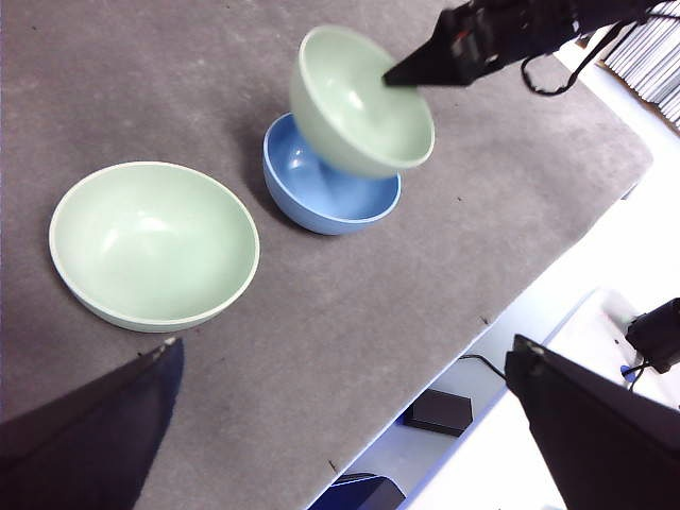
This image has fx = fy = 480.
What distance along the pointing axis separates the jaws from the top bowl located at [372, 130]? 14.8 inches
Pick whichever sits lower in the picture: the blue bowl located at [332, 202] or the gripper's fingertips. the gripper's fingertips
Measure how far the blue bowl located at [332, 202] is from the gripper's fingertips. 14.8 inches
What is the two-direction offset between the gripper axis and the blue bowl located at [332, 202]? 0.6 inches left and 2.0 inches down
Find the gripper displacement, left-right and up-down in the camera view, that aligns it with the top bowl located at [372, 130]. 1.0 inches right and 0.8 inches up
